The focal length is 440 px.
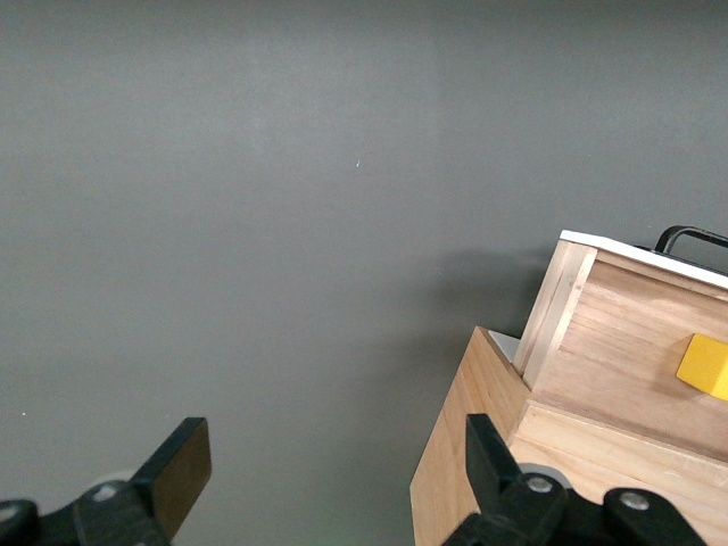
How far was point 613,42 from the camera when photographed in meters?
0.495

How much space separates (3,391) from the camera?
611mm

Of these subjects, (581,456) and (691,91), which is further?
(691,91)

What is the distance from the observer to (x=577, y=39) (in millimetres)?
495

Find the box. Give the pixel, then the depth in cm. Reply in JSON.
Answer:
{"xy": [451, 455], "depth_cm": 50.5}

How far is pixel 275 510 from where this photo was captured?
2.104 ft

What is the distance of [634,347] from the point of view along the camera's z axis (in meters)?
0.471

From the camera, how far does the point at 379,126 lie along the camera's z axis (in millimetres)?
521

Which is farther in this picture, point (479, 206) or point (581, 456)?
point (479, 206)

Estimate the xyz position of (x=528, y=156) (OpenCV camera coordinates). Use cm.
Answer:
(19.2, -14.5, 52.4)

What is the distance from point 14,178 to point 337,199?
40.5cm

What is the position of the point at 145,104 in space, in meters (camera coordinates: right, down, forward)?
(-0.266, -0.208, 0.523)

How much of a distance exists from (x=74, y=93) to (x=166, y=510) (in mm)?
575

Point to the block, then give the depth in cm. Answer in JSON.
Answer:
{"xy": [705, 366], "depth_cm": 44.4}

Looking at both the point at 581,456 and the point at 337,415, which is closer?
the point at 581,456

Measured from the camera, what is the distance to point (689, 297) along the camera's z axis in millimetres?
453

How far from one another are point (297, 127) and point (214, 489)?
0.519 m

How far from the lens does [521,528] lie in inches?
3.40

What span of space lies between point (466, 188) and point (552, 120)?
0.409 ft
